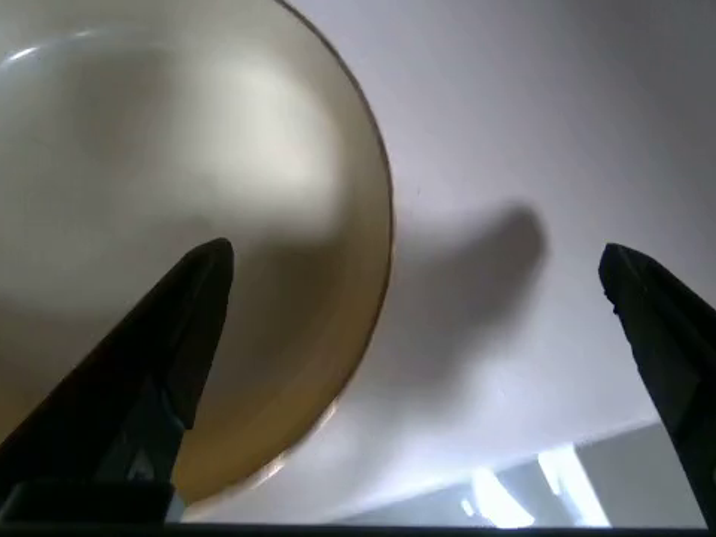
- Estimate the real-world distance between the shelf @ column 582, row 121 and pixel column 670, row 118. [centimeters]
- The shelf @ column 582, row 121 and pixel column 670, row 118 are 3.2 cm apart.
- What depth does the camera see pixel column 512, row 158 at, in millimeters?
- Pixel column 512, row 158 sits 164 mm from the camera.
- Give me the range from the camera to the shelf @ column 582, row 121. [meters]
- The camera is separated from the shelf @ column 582, row 121 by 0.164 m.
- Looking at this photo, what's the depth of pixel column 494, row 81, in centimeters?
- From the viewpoint of this photo, pixel column 494, row 81 is 16.3 cm away.
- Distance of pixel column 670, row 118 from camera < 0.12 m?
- no
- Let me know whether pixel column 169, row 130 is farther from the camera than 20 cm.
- no
